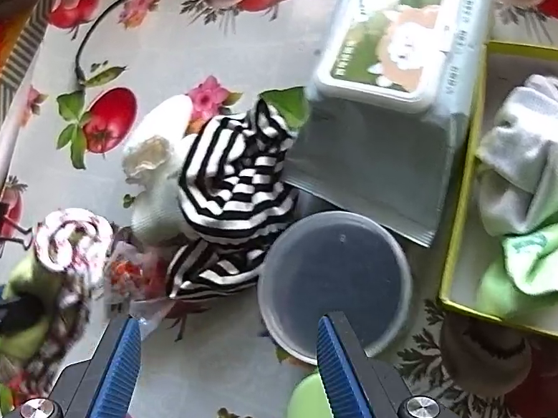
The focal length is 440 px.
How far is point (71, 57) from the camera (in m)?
0.453
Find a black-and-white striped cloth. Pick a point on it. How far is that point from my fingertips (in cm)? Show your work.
Where the fingertips would meet: pixel (228, 330), depth ≈ 12.9 cm
Black-and-white striped cloth: pixel (235, 199), depth ≈ 24.5 cm
Ahead = object depth - fingertip depth = 24.5 - 12.9 = 11.6 cm
Right of the fingertips ≈ 0.5 cm
Down from the fingertips ≈ -4.2 cm
Straight-line distance = √(ahead² + right² + down²) = √(11.6² + 0.5² + (-4.2)²) = 12.3 cm
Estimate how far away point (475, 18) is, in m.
0.191
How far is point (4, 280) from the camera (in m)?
0.406
